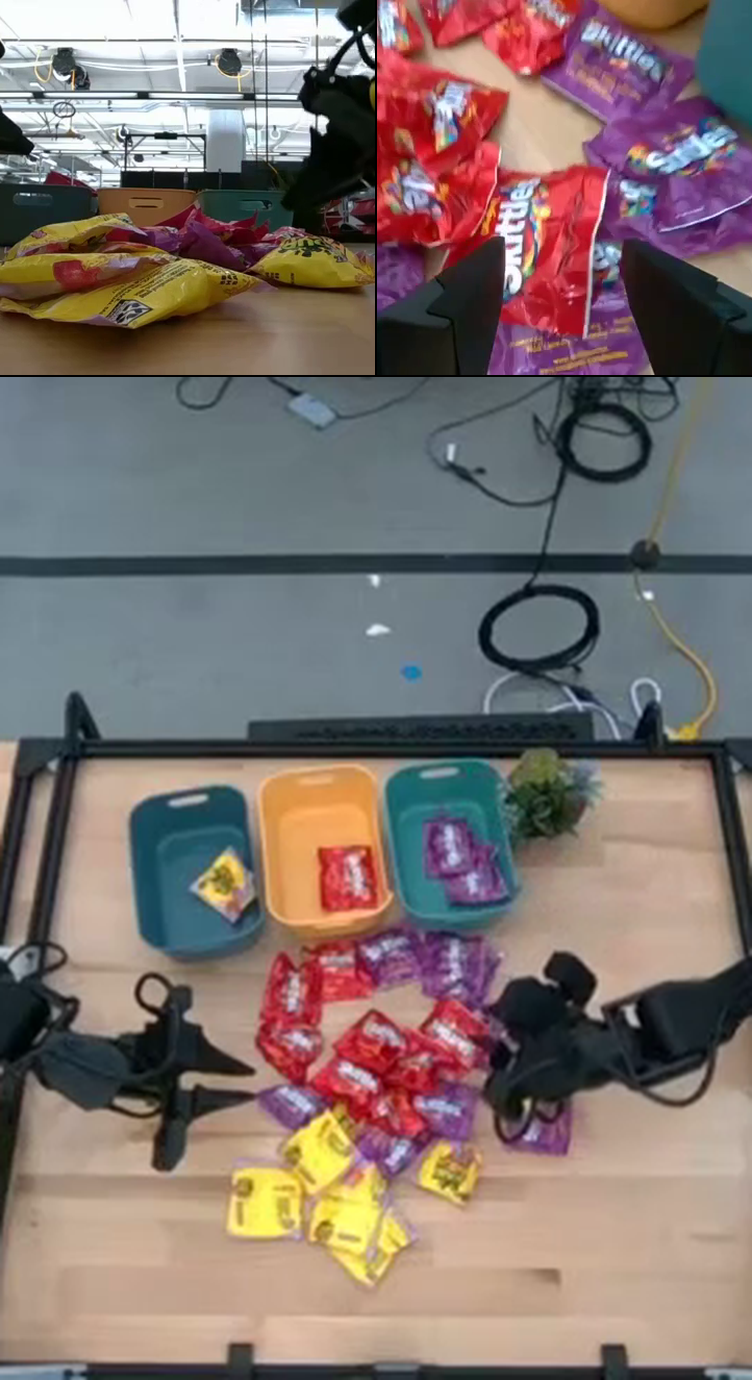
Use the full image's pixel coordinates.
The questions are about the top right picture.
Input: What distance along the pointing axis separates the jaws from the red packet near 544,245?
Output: For the fingertips to be even with the red packet near 544,245, the arm must advance 2.1 cm.
